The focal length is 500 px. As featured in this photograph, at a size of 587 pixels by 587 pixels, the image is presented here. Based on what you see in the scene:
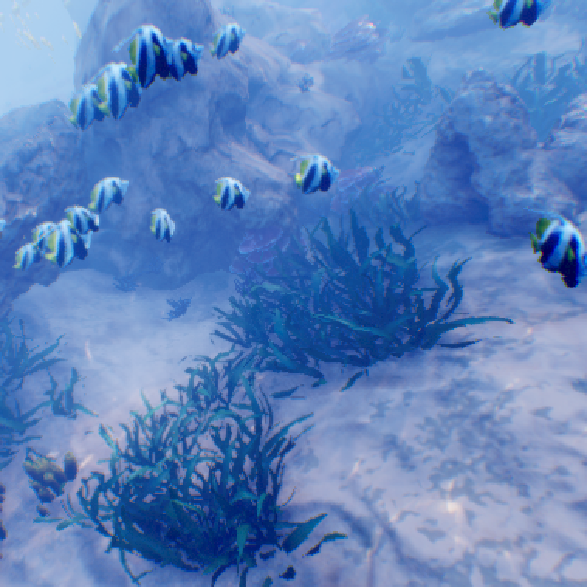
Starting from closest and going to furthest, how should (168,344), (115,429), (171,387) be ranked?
(115,429)
(171,387)
(168,344)

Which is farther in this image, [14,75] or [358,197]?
[14,75]

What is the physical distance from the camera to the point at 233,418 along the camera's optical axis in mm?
7590

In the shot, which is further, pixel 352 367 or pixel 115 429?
pixel 115 429

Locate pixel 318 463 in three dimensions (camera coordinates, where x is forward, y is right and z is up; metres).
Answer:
(6.25, 0.27, -2.16)

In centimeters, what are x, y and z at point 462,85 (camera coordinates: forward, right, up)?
(898, 271, 343)

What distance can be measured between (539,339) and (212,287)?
257 inches

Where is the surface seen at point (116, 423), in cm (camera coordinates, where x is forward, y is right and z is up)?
(792, -301, -221)

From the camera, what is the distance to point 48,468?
6.72 m

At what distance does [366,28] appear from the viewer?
14.1m

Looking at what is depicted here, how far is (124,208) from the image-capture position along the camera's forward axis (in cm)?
1001

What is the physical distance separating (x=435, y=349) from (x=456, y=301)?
691mm

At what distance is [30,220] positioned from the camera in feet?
26.8

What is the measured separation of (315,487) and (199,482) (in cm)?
155

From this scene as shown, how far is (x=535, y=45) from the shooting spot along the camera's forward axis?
44.2 ft

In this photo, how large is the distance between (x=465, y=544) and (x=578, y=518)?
0.98 metres

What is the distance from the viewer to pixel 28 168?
8.79 m

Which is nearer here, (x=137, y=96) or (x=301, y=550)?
(x=301, y=550)

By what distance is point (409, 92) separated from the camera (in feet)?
46.3

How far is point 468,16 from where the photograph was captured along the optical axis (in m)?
13.7

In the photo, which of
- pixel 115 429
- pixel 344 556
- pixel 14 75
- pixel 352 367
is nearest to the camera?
pixel 344 556

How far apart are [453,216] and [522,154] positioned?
4.48 ft

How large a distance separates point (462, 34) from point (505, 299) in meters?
9.88
